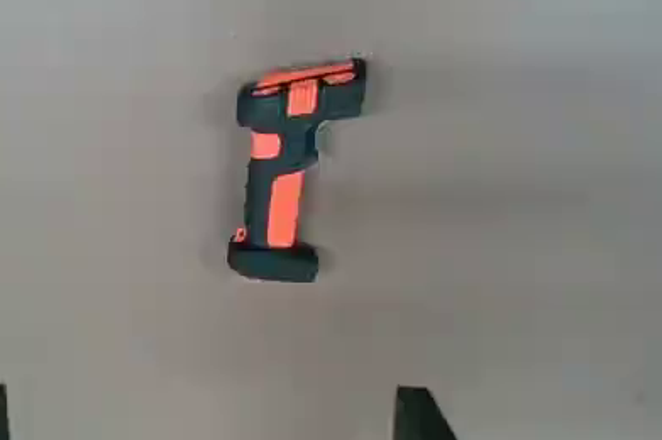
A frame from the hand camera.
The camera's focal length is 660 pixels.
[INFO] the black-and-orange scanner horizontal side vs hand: Right.
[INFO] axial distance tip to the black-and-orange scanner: 15.0 inches.
